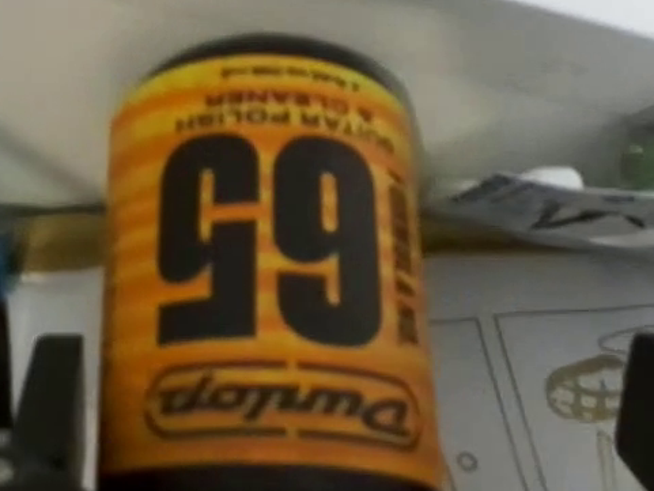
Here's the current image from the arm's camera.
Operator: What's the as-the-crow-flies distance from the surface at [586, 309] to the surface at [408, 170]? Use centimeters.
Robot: 7.3 centimeters
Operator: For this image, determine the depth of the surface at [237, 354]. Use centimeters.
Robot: 12.3 centimeters
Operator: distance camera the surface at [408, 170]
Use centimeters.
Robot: 15.1 centimeters
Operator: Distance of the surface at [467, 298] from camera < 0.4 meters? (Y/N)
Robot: Y
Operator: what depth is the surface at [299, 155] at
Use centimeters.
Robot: 13.5 centimeters
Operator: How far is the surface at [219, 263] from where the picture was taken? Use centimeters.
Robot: 12.8 centimeters
